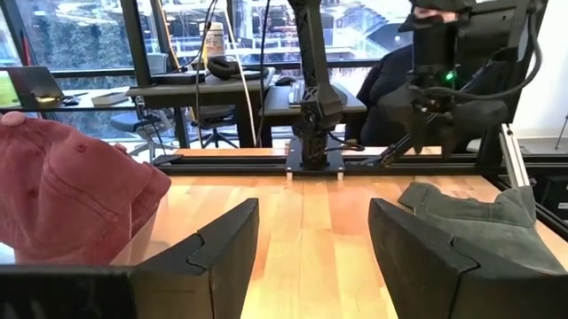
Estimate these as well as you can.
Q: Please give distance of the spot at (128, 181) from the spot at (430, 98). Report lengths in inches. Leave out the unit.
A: 15.4
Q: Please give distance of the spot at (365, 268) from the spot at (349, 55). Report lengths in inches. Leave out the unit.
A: 117.7
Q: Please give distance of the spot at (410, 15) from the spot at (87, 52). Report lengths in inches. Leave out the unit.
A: 156.5
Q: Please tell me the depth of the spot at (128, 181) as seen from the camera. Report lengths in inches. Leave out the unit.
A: 11.9
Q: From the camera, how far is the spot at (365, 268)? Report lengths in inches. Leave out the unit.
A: 14.4
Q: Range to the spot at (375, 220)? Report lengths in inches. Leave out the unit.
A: 3.7
